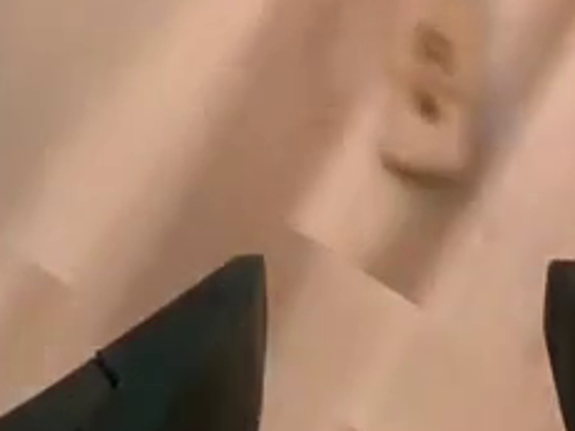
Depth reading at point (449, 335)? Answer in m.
0.236 m
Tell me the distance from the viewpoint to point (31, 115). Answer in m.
0.239 m
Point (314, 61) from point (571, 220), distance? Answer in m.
0.091 m
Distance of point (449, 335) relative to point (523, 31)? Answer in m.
0.096 m
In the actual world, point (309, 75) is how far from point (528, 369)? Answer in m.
0.108 m
